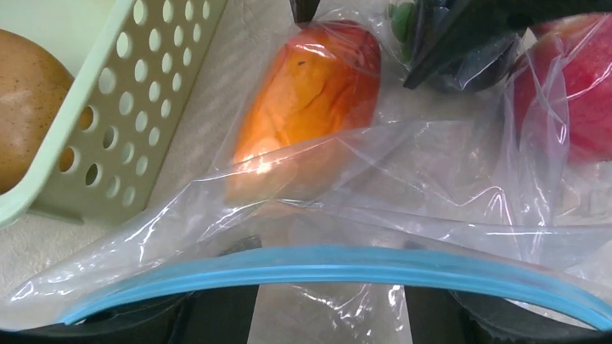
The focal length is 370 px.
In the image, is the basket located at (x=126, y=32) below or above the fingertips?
Above.
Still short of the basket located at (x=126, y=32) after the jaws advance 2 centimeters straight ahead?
Yes.
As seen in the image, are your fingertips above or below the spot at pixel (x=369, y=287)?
Above.
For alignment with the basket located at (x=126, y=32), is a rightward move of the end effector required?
No.
